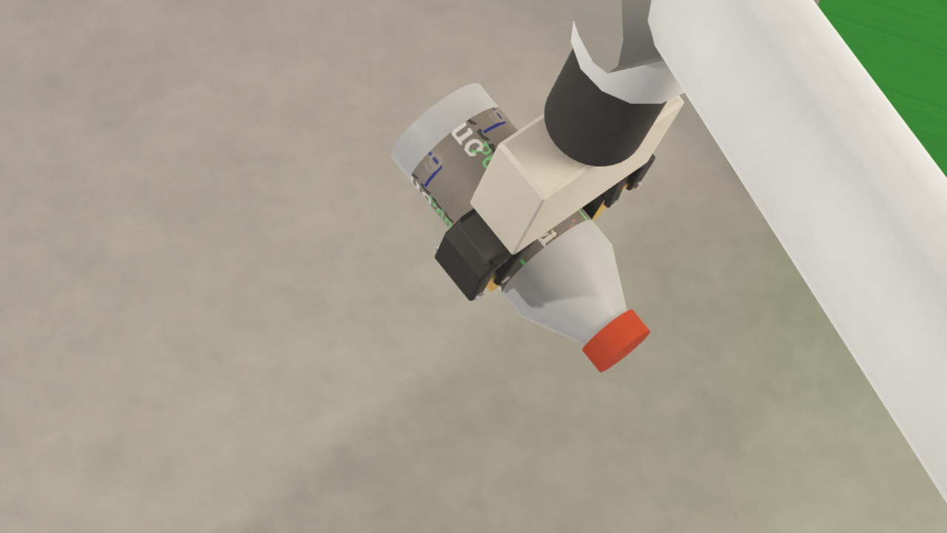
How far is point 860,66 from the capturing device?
2.828 feet

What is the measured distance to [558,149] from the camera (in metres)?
1.080

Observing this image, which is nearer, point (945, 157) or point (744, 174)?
point (744, 174)

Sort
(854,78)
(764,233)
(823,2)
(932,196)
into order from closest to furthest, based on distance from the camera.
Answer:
(932,196) < (854,78) < (823,2) < (764,233)

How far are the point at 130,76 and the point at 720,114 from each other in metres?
1.975

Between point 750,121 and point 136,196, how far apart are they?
1861 millimetres

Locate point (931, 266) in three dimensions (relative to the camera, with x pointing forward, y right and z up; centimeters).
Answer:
(76.0, 13.5, 0.0)

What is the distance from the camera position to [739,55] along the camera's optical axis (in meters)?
0.864

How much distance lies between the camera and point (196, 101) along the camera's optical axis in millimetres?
2755

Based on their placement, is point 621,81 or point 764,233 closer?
point 621,81

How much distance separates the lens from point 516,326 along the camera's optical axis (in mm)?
2527

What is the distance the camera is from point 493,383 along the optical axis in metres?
2.476

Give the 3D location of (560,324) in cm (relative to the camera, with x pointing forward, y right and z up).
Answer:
(118.1, 4.0, -2.7)

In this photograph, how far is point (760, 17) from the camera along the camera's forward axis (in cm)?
87.2

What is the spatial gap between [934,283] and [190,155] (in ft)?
6.537

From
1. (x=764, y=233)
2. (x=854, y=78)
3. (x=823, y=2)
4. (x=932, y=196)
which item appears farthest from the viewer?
(x=764, y=233)

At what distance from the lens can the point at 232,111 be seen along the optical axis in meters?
2.743

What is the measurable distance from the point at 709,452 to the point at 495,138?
127.0 centimetres

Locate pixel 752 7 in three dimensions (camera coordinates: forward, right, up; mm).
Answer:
(877, 95, 88)

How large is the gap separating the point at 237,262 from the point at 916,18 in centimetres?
71.6

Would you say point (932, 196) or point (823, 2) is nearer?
point (932, 196)

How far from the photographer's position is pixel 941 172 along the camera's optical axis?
81.8 centimetres

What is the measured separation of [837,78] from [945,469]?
166 mm
